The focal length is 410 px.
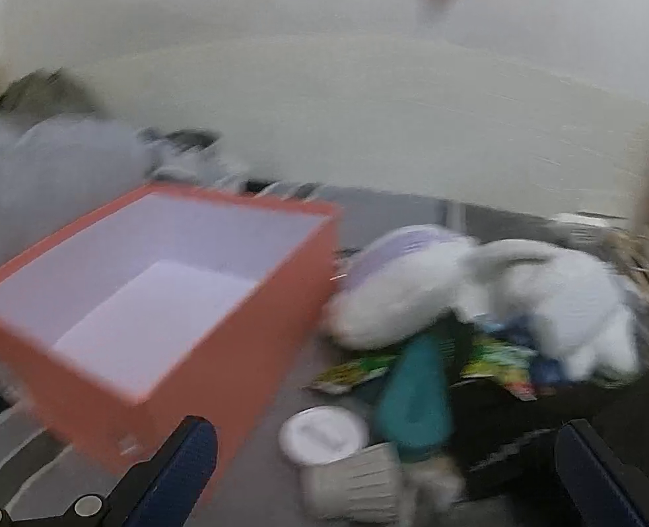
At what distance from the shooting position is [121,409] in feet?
0.685

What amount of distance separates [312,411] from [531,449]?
0.599 feet

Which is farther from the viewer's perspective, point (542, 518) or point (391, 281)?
point (391, 281)

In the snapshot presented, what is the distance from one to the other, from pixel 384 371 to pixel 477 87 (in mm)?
653

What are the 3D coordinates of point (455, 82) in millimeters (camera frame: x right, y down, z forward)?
(259, -382, 758)

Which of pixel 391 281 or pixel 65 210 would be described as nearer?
pixel 391 281

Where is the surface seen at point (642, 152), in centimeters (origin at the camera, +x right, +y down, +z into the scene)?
(68.8, -27.2, 67.7)

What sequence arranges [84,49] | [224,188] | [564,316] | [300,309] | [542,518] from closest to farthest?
1. [542,518]
2. [564,316]
3. [300,309]
4. [224,188]
5. [84,49]

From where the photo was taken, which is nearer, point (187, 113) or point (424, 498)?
point (424, 498)

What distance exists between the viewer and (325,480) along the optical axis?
247 millimetres

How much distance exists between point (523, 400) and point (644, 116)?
0.777 metres

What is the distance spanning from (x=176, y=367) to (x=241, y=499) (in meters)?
0.127

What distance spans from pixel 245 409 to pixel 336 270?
0.222 metres

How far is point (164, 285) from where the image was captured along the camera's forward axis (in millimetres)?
550

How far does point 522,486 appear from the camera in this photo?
255 millimetres

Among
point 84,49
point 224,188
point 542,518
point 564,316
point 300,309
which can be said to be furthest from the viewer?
point 84,49

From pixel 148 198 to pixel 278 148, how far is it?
1.430 feet

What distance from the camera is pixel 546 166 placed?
0.772 meters

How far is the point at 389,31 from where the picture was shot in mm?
749

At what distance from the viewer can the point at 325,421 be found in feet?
1.057

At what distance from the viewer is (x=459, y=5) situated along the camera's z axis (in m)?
0.680

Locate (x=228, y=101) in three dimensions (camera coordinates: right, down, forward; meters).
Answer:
(-0.240, -0.391, 0.916)

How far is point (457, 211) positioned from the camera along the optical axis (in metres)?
0.781
